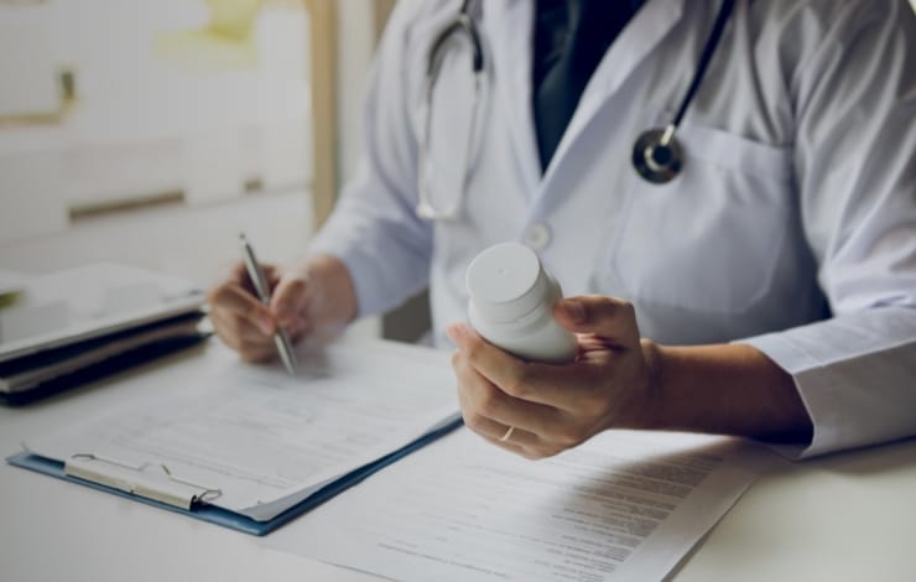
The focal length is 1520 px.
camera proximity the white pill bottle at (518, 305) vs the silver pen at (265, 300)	The white pill bottle.
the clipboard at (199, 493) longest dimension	0.295 metres.
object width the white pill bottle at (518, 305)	0.056 metres.
